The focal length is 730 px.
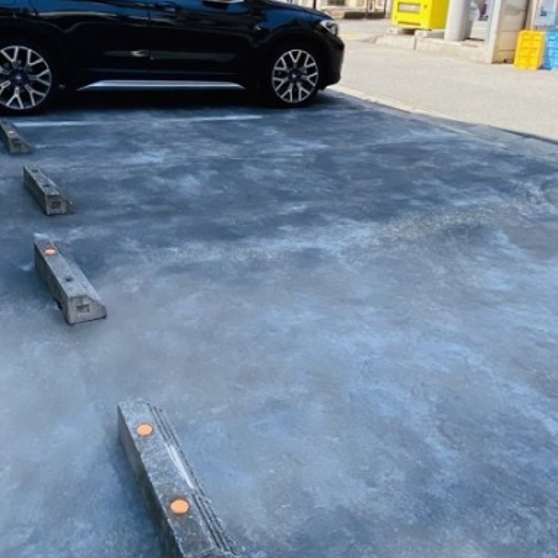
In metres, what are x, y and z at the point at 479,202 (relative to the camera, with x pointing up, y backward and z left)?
(0.52, -4.89, -1.34)

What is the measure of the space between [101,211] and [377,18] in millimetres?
16587

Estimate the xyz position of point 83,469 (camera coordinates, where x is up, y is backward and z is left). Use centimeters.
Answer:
(-58, -226, 59)

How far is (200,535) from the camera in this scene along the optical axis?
189 cm

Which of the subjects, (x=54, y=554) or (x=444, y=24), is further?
(x=444, y=24)

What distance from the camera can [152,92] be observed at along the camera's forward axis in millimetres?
7850

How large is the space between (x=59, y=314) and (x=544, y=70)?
33.8 ft

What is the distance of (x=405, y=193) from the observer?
4.97m

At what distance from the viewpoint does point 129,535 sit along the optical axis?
204 centimetres

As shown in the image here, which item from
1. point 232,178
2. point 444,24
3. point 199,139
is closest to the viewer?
point 232,178

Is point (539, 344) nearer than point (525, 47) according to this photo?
Yes

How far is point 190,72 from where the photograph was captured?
685 cm

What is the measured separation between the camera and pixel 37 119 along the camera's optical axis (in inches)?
251

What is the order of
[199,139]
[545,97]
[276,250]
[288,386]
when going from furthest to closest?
[545,97] > [199,139] > [276,250] > [288,386]

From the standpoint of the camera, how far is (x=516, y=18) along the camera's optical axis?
38.1 feet

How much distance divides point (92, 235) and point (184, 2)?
11.6 ft

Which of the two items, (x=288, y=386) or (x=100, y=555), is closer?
(x=100, y=555)

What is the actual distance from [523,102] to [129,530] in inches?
313

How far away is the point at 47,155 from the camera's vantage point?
533 centimetres

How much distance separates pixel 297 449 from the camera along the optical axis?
7.92 ft

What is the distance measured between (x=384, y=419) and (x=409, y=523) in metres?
0.48

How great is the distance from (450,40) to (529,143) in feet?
24.6

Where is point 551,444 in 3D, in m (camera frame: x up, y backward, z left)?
(-0.55, -2.52, -0.91)
